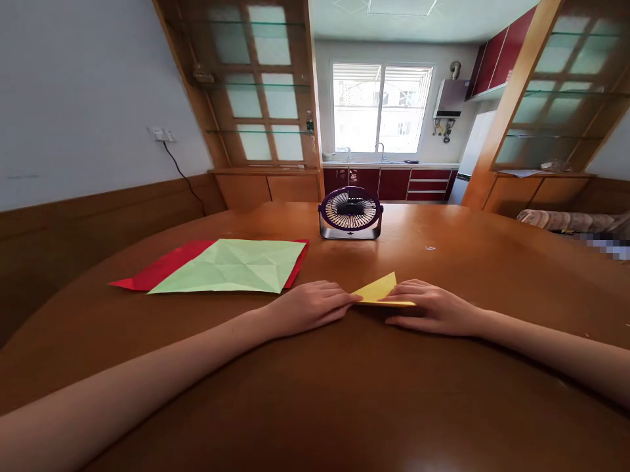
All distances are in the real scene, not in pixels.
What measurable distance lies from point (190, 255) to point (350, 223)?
37.1 centimetres

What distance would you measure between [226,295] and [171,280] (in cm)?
11.6

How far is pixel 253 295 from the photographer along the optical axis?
0.377 m

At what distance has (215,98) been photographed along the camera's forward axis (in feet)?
5.677

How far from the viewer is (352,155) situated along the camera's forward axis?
10.913ft

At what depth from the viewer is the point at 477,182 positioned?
1.647 m

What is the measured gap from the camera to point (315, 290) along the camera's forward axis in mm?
273

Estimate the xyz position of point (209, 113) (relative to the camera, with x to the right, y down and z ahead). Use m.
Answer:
(-0.782, -1.243, 1.803)

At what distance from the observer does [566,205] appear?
1585 millimetres

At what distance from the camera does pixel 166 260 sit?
0.517 meters

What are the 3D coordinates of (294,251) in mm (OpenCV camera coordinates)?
(-41, 46, 486)

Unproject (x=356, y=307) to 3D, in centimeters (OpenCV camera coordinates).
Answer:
(6.7, 15.0, 32.1)

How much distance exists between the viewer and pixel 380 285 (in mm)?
355

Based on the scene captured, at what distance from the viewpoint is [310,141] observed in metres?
1.714
